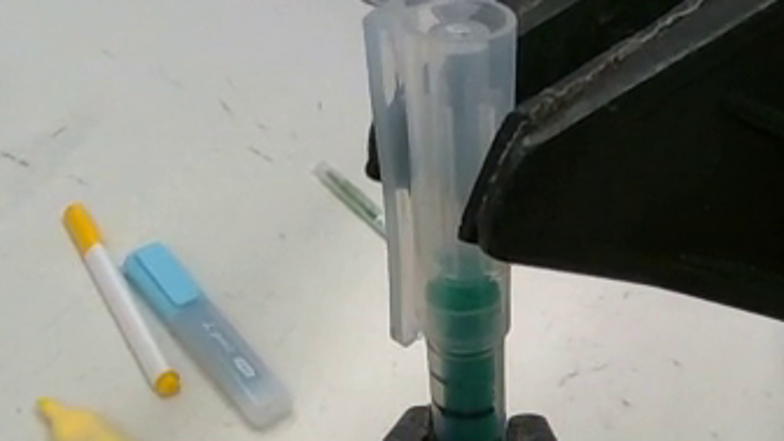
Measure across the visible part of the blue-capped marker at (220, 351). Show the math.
Physical size ≈ 11.4 cm
Edge pixels: (136, 252), (278, 419)
Apparent size = √((278 - 136)² + (419 - 252)²) = 219 px
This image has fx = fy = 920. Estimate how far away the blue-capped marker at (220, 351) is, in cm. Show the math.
Distance from the camera = focal length · physical size / apparent size = 920 · 11.4 / 219 = 47.9 cm
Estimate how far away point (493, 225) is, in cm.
10.2
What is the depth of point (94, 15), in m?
0.582
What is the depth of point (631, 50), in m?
0.108
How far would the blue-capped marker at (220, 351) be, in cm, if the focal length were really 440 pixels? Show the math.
Distance from the camera = focal length · physical size / apparent size = 440 · 11.4 / 219 = 22.9 cm
